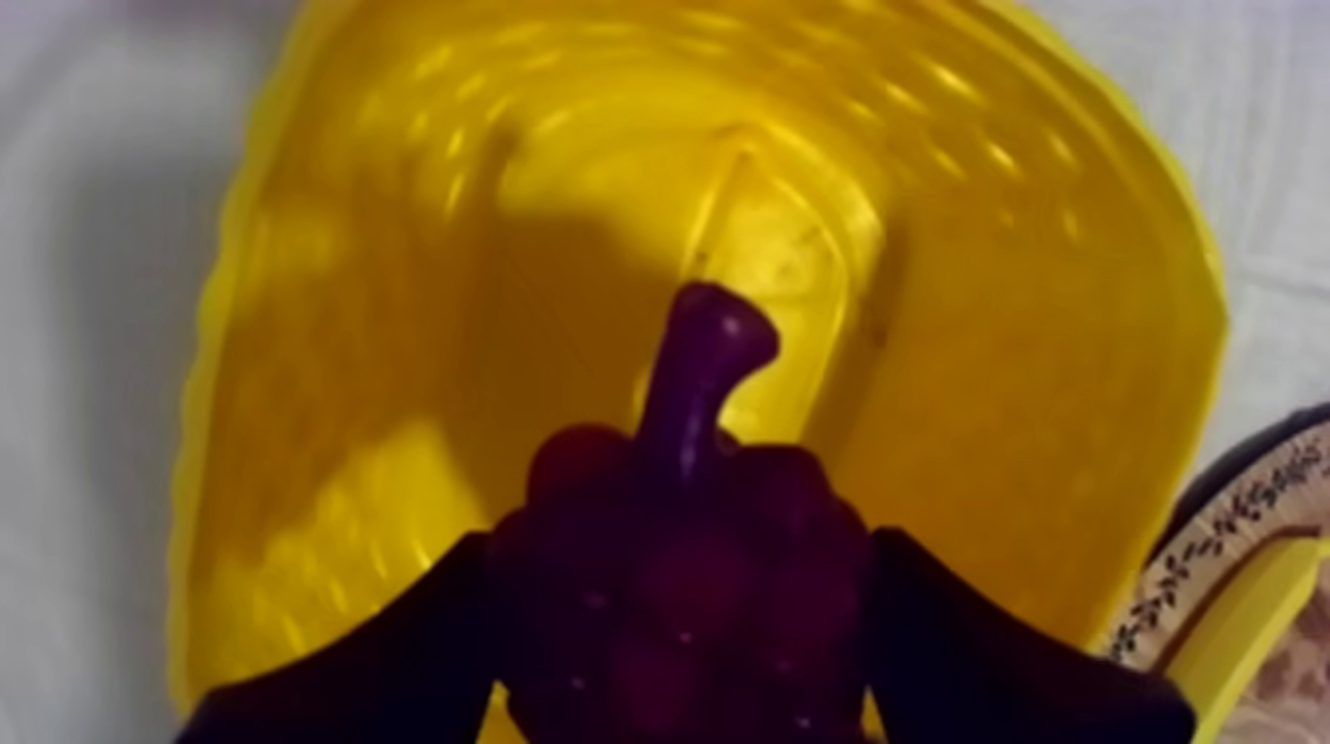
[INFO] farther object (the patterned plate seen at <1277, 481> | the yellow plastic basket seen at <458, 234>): patterned plate
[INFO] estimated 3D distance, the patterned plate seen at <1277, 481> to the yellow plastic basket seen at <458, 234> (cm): 34.1
